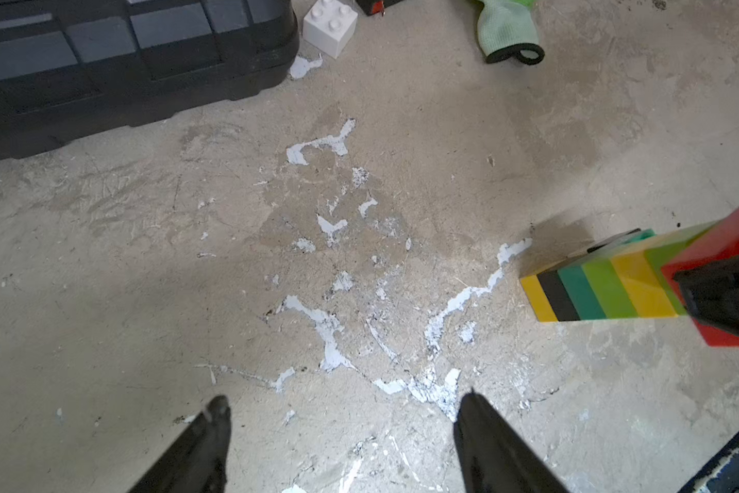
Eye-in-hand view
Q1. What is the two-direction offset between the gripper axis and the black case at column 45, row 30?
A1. left 14.5 centimeters, up 8.9 centimeters

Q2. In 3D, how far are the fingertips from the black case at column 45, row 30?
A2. 20.9 centimeters

